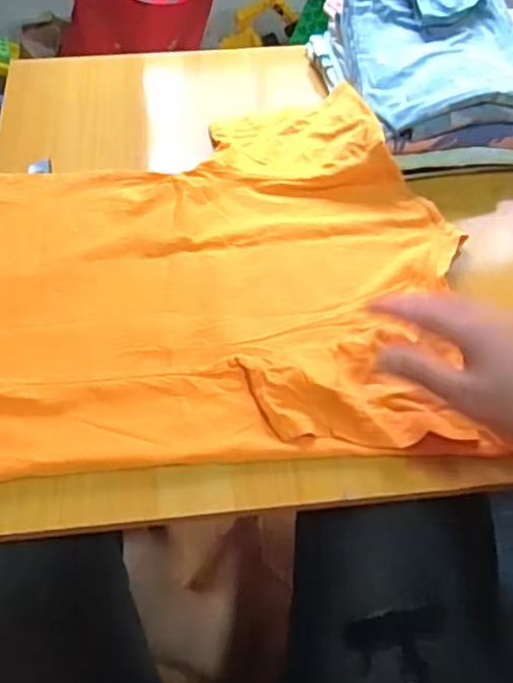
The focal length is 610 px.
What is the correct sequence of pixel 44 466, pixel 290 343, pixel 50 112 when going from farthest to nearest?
pixel 50 112, pixel 290 343, pixel 44 466

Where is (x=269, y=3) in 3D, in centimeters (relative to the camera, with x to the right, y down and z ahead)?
(2.6, -70.0, 124.6)

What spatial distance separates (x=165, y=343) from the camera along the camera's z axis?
50.8 cm

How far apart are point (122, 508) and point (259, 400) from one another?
128 mm

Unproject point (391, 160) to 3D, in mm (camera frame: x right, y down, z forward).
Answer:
(134, -180, 608)

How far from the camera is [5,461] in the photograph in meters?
0.437

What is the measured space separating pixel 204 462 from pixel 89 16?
2.936ft

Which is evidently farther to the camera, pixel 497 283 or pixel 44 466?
pixel 497 283

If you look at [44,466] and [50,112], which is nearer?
[44,466]

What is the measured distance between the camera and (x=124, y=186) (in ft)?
2.000

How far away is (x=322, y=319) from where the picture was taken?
53.5 cm

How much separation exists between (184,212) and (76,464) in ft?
0.878

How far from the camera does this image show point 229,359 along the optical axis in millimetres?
496

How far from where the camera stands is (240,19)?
1.268 m

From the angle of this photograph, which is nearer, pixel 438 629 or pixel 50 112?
pixel 438 629

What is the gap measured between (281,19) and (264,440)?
111.4cm

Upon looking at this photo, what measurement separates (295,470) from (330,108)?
433mm

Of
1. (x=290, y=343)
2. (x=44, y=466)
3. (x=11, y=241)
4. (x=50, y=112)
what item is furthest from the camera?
(x=50, y=112)

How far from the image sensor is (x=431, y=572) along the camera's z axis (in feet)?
1.586

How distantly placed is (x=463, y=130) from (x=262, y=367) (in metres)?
0.334

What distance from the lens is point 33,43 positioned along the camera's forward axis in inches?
45.83

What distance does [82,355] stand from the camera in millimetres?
495

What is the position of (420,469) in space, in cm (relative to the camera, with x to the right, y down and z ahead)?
(12.2, 9.5, 46.9)
